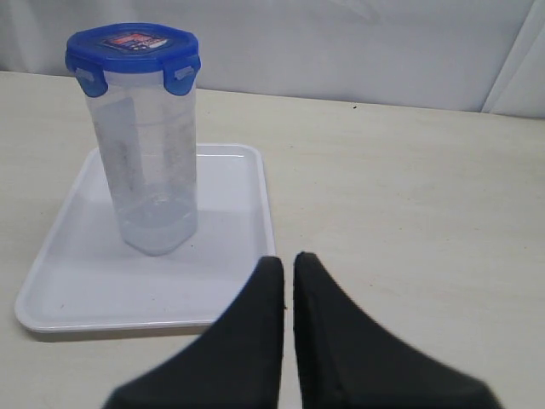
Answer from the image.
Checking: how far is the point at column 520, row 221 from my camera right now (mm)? Approximately 465 millimeters.
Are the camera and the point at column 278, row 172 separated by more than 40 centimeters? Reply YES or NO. YES.
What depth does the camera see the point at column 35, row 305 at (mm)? 327 millimeters or so.
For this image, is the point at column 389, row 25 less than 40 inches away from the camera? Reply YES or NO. YES.
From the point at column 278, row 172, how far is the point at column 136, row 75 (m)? I'd say 0.267 meters.
